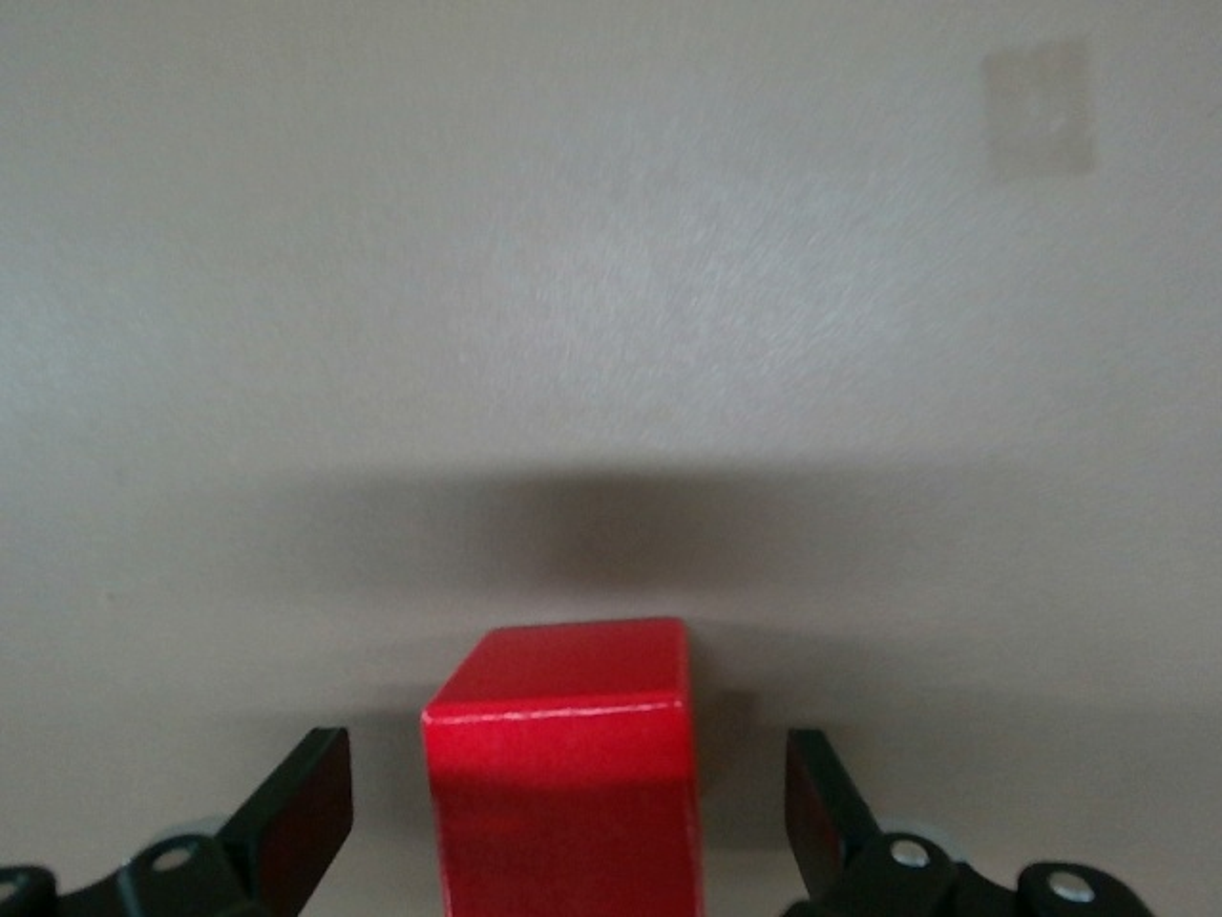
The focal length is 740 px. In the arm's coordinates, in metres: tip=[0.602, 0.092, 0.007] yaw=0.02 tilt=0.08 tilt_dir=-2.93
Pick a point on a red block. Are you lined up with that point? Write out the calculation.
Red block: at (556, 765)
Spot straight below the gripper: (570, 746)
Offset right in the picture ≈ 0.003 m
Offset up in the picture ≈ 0.014 m (measured parallel to the ground, though from here the point appears below the landing spot)
Picture right, in the arm's axes = (cos(yaw), sin(yaw)) = (cos(0.02), sin(0.02)) = (1.000, 0.020)
Picture up, in the arm's axes = (-sin(yaw), cos(yaw)) = (-0.020, 1.000)
Move = offset right × picture right + offset up × picture up = 0.003 × (1.000, 0.020) + 0.014 × (-0.020, 1.000) = (0.003, 0.014) m
New position = tip + move = (0.602, 0.092) + (0.003, 0.014) = (0.605, 0.106) m
Distance to move = √(0.003² + 0.014²) = 0.014 m
Lined up (within 0.02 m)? 0.014 < 0.02, so yes
